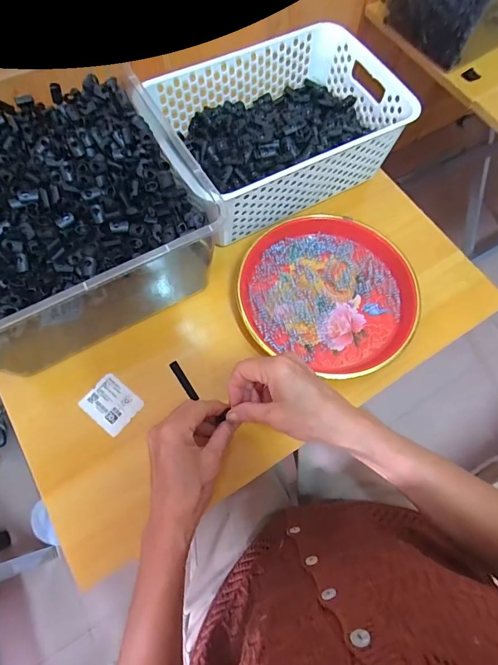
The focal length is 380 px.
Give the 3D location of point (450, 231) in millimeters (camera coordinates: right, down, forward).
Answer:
(620, -309, 1165)

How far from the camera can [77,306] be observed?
1.243 feet

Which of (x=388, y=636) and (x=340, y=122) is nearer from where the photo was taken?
(x=388, y=636)

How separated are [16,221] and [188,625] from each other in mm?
493

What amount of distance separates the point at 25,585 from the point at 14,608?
0.04 meters

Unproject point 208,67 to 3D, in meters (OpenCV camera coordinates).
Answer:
(-0.052, -0.341, 0.488)

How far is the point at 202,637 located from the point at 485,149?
1.17 m

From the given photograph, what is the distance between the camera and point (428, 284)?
54.5cm

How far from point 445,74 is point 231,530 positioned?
794mm

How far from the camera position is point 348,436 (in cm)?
31.5

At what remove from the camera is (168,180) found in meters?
0.42

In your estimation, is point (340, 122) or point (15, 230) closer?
point (15, 230)

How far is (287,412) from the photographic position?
1.072 ft

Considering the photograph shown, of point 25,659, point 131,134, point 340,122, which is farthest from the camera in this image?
point 25,659

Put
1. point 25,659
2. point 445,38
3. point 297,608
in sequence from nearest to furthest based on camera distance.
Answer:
point 297,608
point 445,38
point 25,659

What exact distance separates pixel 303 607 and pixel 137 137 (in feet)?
1.58

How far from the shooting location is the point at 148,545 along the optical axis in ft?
1.01

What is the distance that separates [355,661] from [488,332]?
106.6cm

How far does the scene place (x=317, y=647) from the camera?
237 millimetres

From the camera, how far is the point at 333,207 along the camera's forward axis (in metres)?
0.60

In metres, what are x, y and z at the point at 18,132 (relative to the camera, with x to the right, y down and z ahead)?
(-0.268, -0.231, 0.440)

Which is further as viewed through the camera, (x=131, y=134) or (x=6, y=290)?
(x=131, y=134)

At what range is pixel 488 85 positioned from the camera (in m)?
0.66
